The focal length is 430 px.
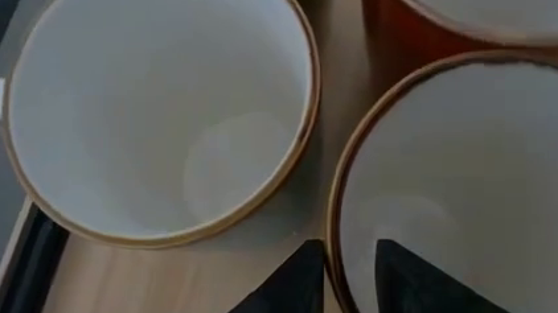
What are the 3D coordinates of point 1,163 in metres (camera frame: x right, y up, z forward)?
(-0.784, -0.022, 1.288)

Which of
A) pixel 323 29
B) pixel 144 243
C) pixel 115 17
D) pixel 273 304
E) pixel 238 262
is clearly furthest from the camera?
pixel 323 29

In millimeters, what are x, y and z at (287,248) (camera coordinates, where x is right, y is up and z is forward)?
(5, -49, 224)

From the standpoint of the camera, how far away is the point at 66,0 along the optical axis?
0.14m

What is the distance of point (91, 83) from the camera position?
0.482 feet

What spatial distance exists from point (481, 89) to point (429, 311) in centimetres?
6.9

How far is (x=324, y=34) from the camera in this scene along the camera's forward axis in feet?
0.85

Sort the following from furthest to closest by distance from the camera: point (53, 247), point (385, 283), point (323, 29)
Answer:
point (53, 247)
point (323, 29)
point (385, 283)

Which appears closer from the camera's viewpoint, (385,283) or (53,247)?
(385,283)

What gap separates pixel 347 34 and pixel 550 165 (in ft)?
0.54

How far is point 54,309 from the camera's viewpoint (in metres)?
0.28

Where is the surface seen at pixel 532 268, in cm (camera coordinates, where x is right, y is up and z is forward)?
(8.0, -3.5, 12.5)

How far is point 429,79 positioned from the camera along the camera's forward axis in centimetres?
10.8

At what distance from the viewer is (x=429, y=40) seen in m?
0.13

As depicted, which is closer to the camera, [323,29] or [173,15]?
[173,15]

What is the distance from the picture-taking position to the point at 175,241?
11.5cm

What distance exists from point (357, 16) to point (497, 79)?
167 millimetres

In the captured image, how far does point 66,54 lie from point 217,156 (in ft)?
0.35

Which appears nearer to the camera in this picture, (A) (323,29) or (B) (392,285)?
(B) (392,285)

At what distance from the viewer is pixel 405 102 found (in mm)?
110

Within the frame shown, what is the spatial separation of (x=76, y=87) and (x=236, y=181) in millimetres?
104

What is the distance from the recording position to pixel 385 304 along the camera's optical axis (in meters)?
0.09
